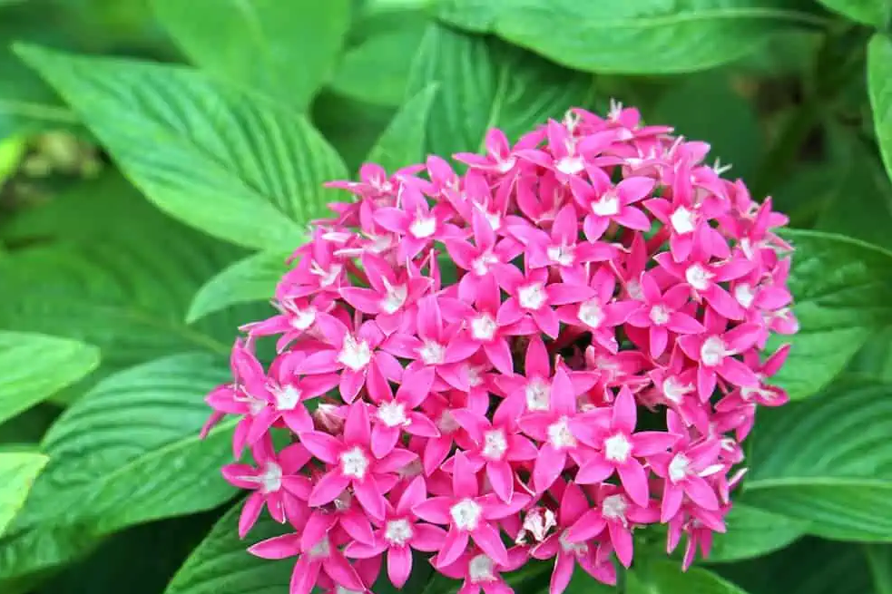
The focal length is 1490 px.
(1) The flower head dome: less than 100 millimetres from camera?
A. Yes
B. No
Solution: B
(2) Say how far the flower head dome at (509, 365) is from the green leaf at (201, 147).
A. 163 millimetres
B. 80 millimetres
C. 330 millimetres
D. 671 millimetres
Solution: B
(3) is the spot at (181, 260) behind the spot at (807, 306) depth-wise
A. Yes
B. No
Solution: A
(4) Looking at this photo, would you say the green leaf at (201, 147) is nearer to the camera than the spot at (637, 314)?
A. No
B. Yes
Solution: A
